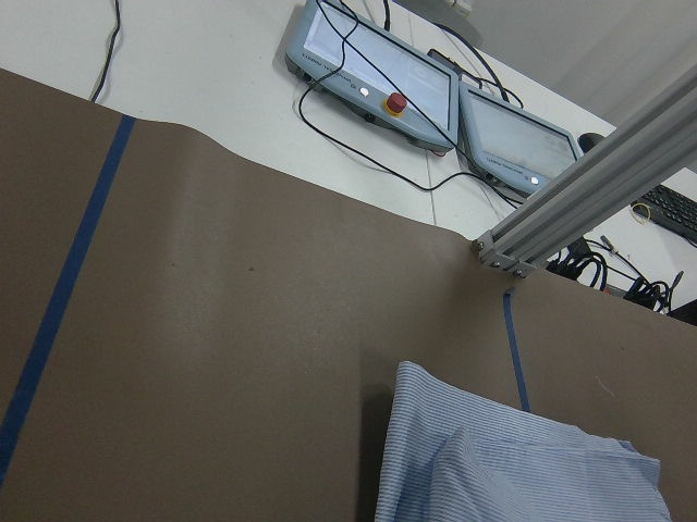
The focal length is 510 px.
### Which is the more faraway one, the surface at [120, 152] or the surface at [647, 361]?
The surface at [647, 361].

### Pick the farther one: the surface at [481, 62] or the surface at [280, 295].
The surface at [481, 62].

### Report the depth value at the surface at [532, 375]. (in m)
0.503 m.

